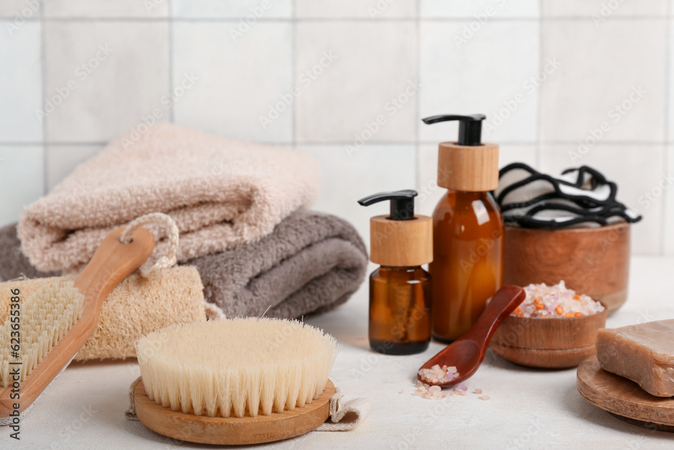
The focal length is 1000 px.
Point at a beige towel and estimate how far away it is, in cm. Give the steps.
Pixel: (170, 186)
Edges: (20, 220), (317, 170)
Apparent size = sqrt((317 - 20)^2 + (220 - 170)^2) = 301 px
True size: about 24.6 cm
Depth = focal length * true size / apparent size = 1000 * 24.6 / 301 = 81.7 cm
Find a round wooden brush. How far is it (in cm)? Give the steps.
Pixel: (235, 380)
Edges: (136, 386), (328, 374)
Apparent size = sqrt((328 - 136)^2 + (386 - 374)^2) = 192 px
True size: about 12.2 cm
Depth = focal length * true size / apparent size = 1000 * 12.2 / 192 = 63.5 cm
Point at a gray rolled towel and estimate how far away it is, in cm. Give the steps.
Pixel: (288, 268)
Edges: (204, 289), (366, 251)
Apparent size = sqrt((366 - 204)^2 + (289 - 251)^2) = 166 px
True size: about 13.9 cm
Depth = focal length * true size / apparent size = 1000 * 13.9 / 166 = 83.7 cm
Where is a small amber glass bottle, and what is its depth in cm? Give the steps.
Pixel: (466, 229)
Edges: (460, 336), (472, 116)
Apparent size = sqrt((472 - 460)^2 + (336 - 116)^2) = 220 px
True size: about 17.7 cm
Depth = focal length * true size / apparent size = 1000 * 17.7 / 220 = 80.5 cm
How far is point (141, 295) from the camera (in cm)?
74.5
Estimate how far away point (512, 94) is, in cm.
105.1
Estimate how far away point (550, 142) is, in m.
1.061
